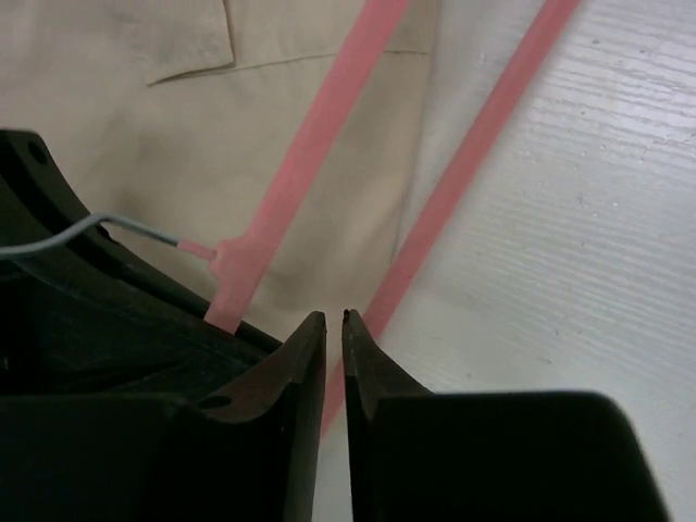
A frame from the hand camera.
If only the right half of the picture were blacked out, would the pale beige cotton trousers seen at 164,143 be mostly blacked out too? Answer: no
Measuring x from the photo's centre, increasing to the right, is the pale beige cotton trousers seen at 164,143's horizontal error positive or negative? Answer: negative
